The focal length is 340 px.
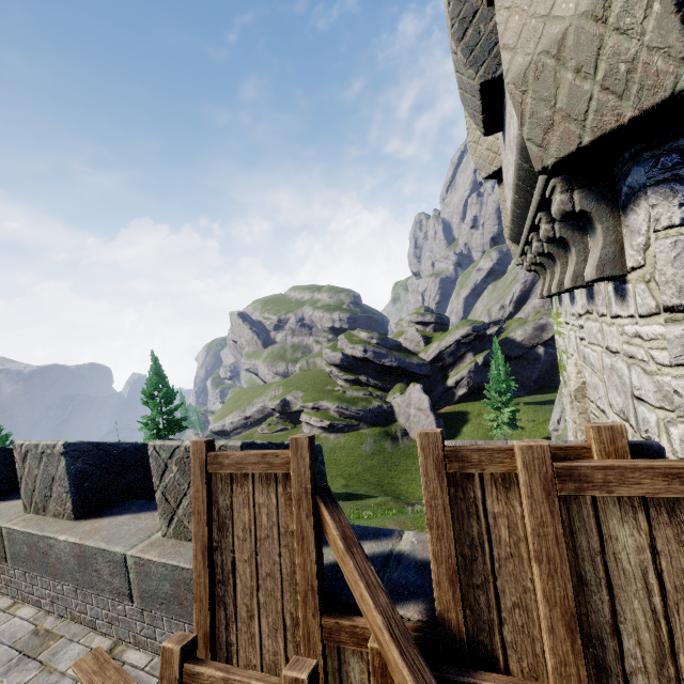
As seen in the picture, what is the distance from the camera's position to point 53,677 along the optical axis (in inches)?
134

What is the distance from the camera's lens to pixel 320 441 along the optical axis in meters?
50.9

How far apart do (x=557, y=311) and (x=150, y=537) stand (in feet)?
21.9

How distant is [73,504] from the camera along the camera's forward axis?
446cm

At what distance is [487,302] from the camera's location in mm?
78438

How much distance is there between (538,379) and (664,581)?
221 feet

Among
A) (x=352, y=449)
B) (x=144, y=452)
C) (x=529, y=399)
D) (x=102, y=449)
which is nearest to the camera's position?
(x=102, y=449)

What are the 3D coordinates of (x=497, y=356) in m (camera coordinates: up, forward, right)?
(-2.11, 50.03, 22.75)

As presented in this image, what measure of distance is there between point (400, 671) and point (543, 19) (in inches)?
148

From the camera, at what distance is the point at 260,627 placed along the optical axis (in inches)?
99.2

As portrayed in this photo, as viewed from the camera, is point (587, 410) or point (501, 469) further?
point (587, 410)

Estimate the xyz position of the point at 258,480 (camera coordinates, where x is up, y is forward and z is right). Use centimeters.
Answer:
(-107, 265, -65)

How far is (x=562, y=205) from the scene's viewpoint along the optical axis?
2623 mm

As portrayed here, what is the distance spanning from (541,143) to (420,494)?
40208 mm

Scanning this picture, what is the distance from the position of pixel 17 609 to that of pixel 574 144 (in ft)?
25.6

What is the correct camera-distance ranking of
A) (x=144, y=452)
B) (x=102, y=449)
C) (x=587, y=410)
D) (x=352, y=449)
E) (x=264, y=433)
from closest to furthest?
(x=587, y=410) → (x=102, y=449) → (x=144, y=452) → (x=352, y=449) → (x=264, y=433)

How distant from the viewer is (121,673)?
3.26m

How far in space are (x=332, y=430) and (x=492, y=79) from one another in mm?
52038

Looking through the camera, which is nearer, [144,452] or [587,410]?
[587,410]

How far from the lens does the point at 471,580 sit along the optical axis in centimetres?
206

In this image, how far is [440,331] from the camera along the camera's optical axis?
6388cm

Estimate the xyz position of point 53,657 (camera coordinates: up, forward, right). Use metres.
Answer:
(-3.35, 3.62, -3.05)

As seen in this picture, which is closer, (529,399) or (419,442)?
(419,442)
